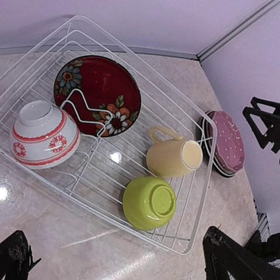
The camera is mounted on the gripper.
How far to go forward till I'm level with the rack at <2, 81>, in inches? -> About 12.5 inches.
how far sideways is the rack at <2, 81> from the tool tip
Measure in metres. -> 0.222 metres left.
